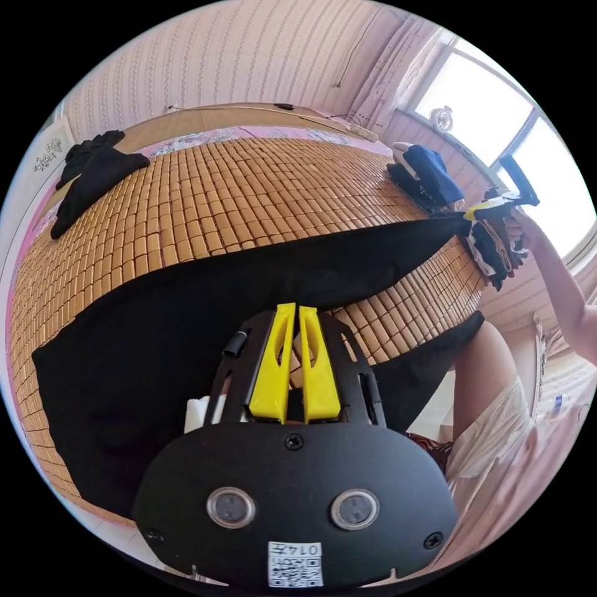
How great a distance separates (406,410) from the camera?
0.259 metres

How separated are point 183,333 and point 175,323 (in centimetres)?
2.1

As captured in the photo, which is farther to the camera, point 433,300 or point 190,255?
point 433,300

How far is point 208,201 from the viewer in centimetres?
32.9

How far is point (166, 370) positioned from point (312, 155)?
789 millimetres

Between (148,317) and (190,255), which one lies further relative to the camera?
(190,255)

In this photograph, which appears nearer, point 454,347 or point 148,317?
point 148,317

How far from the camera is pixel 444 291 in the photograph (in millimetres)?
421

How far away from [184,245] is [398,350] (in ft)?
1.489

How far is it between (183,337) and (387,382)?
1.083 ft

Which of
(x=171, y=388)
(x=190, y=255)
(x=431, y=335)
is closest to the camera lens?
(x=171, y=388)

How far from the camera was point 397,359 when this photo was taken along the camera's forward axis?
0.285 meters

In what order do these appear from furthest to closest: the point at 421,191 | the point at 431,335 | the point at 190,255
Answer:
1. the point at 421,191
2. the point at 431,335
3. the point at 190,255

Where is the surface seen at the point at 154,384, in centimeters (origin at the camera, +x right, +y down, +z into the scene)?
(-19.9, 10.6, 17.4)

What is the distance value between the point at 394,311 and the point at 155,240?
50.8 centimetres

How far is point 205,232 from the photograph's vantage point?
297 millimetres

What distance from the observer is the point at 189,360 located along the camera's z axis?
0.666 ft

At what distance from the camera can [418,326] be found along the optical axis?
1.115 feet

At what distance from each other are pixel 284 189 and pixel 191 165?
0.320 metres

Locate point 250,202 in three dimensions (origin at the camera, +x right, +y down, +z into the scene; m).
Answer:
(-0.116, -0.239, 0.357)

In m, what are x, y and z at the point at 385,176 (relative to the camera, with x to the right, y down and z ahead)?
(0.413, -0.624, 0.657)

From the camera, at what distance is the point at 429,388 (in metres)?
0.288

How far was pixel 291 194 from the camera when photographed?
0.403 metres
